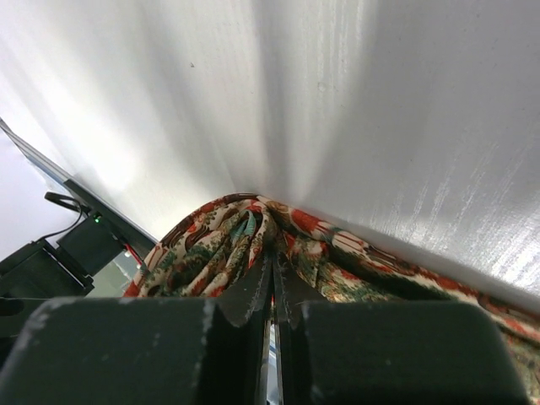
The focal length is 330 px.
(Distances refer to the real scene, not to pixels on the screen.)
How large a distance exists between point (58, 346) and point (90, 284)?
0.42m

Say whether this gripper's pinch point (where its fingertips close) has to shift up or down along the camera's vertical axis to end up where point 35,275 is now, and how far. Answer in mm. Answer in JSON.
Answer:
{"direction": "down", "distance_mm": 65}

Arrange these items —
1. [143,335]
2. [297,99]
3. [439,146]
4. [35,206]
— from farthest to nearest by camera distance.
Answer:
[35,206] → [297,99] → [439,146] → [143,335]

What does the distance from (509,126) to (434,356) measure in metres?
0.07

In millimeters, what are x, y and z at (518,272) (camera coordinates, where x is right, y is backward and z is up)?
(74, -94, -21)

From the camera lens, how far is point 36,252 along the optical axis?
1.199 feet

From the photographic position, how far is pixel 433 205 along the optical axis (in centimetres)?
10.0

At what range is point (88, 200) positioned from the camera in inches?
17.26

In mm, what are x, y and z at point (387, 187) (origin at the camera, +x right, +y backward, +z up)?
(40, -108, 5)

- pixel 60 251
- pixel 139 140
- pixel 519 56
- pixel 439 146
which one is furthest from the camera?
pixel 60 251

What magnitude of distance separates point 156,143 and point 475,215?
0.18 metres

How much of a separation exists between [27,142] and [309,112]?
0.56 m

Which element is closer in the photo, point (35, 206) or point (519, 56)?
point (519, 56)

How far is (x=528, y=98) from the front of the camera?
0.07m

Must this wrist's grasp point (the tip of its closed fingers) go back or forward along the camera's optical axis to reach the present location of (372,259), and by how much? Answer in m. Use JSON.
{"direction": "back", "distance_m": 0.031}

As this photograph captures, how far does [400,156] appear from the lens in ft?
0.32

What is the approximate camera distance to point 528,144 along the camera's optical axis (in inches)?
2.87

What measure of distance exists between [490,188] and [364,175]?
0.124 ft

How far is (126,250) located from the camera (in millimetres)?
441

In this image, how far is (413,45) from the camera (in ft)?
0.24

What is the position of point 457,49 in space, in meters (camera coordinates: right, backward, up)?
(0.041, -0.069, 0.033)

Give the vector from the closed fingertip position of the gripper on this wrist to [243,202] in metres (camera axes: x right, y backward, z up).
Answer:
(-0.010, -0.001, 0.017)

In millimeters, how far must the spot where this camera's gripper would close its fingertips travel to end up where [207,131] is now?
58

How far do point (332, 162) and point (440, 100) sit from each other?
1.77 inches

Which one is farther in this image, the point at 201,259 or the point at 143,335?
the point at 201,259

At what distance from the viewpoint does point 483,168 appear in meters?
0.08

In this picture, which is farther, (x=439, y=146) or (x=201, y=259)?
(x=201, y=259)
